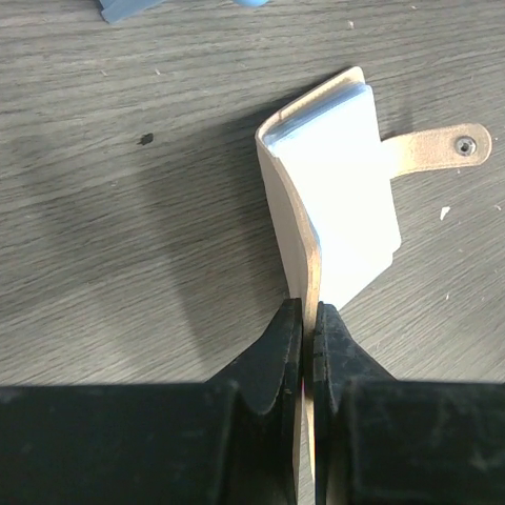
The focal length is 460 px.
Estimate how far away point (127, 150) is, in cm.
16.1
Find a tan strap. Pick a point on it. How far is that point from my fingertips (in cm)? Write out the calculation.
Where the fingertips would meet: at (303, 309), depth ≈ 14.9 cm
Tan strap: at (453, 146), depth ≈ 23.7 cm
Forward = object depth − fingertip depth = 23.7 − 14.9 = 8.8 cm
Right of the fingertips ≈ 7.6 cm
Down from the fingertips ≈ -7.4 cm
Distance = √(forward² + right² + down²) = √(8.8² + 7.6² + (-7.4)²) = 13.8 cm
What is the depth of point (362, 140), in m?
0.198
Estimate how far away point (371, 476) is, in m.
0.030
